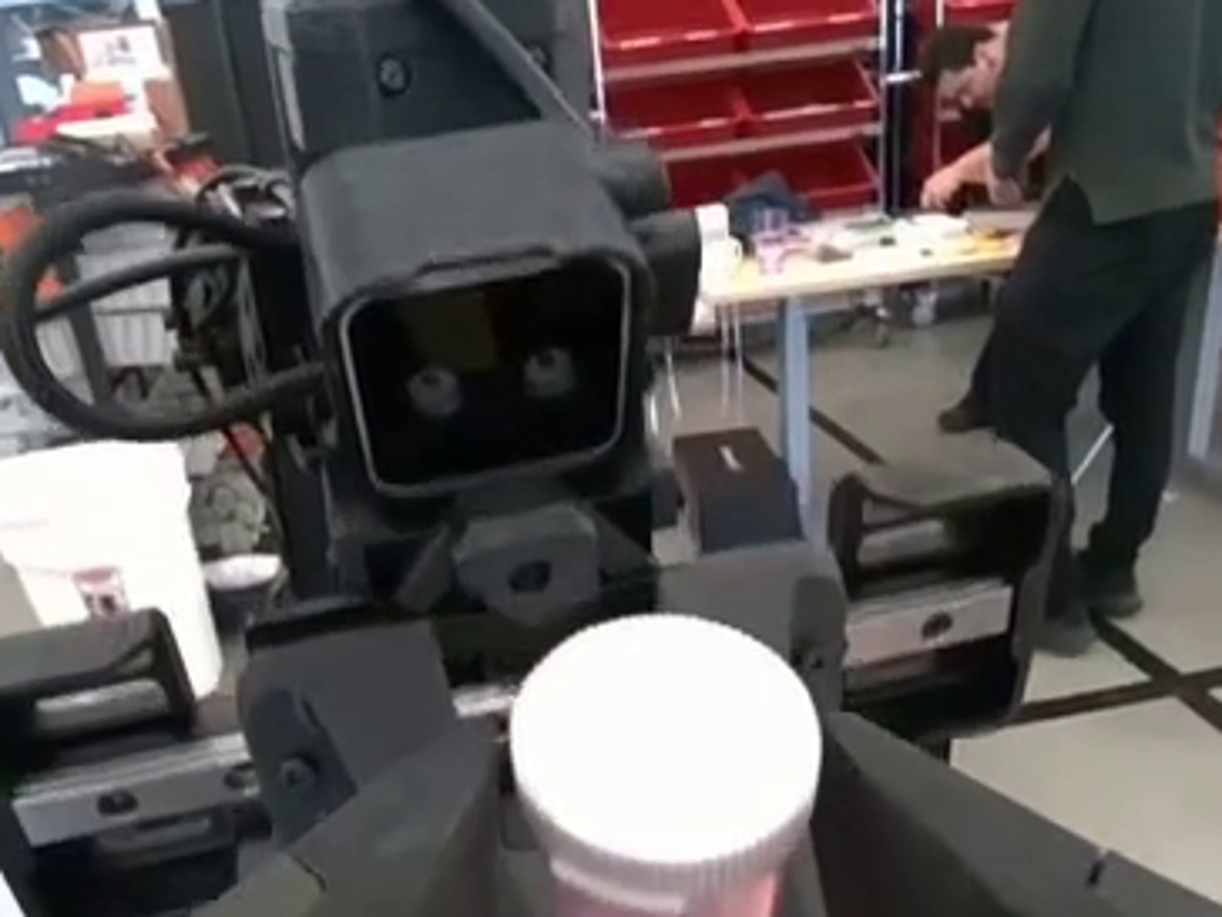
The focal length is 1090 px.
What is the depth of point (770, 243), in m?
2.775
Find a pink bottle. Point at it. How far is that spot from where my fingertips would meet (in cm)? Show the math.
Where the fingertips would meet: at (650, 756), depth ≈ 10.9 cm
Pink bottle: at (663, 713), depth ≈ 9.7 cm
Ahead = object depth − fingertip depth = 9.7 − 10.9 = -1.2 cm
Right of the fingertips ≈ 0.0 cm
Down from the fingertips ≈ -0.6 cm
Total distance = √(ahead² + right² + down²) = √((-1.2)² + 0.0² + (-0.6)²) = 1.3 cm
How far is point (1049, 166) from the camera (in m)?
2.009
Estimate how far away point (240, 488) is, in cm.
306.9
